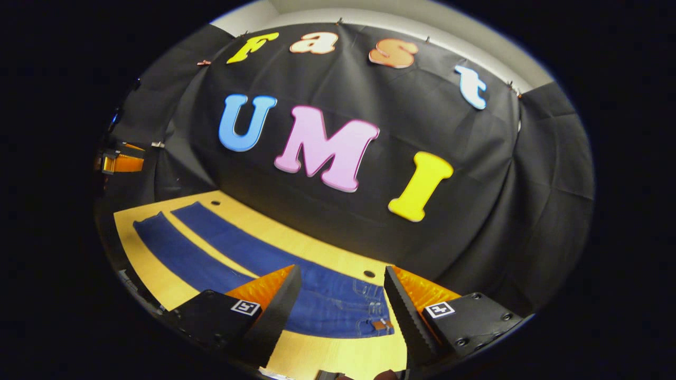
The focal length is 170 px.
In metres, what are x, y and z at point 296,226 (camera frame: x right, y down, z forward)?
(-0.173, 0.147, 0.658)

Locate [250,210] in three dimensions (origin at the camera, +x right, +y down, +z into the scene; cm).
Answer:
(-39.9, 8.5, 68.5)

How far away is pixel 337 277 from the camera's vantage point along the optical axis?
51.6cm

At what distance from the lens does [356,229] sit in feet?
1.994

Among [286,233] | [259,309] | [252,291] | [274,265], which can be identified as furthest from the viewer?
[286,233]

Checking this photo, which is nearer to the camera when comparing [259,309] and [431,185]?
[259,309]

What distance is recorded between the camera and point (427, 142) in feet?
1.591

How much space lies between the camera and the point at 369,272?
0.581m

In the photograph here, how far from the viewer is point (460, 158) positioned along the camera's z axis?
18.55 inches

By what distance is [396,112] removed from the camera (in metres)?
0.477

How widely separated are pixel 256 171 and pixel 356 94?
0.498 meters

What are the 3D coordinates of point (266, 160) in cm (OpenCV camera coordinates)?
(-28.0, -14.8, 59.6)

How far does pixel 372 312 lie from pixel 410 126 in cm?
67.7

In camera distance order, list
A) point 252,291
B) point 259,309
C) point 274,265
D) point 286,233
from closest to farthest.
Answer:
point 259,309 → point 252,291 → point 274,265 → point 286,233

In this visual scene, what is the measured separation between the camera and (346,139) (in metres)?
0.526

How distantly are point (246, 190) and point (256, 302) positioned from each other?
68.9 cm

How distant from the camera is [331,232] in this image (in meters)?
0.631

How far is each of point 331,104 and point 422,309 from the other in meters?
0.611

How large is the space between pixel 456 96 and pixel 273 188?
813 millimetres

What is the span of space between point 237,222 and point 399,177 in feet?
2.068

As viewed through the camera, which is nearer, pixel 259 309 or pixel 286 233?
pixel 259 309

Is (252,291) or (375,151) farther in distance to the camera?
(375,151)

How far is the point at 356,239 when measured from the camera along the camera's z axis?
2.039 ft
